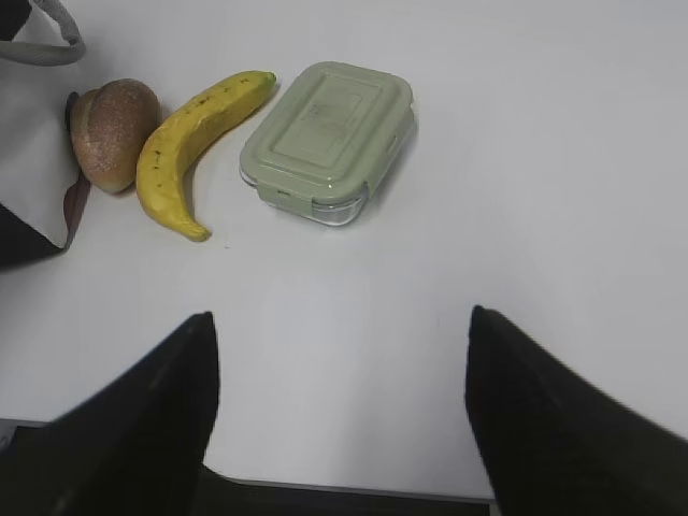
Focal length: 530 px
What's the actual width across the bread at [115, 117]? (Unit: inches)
around 2.5 inches
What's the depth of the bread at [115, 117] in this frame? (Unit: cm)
around 43.6 centimeters
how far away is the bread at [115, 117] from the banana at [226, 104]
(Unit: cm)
around 9.3 centimeters
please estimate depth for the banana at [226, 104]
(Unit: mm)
around 475 millimeters
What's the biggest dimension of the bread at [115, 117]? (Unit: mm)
around 96 millimeters
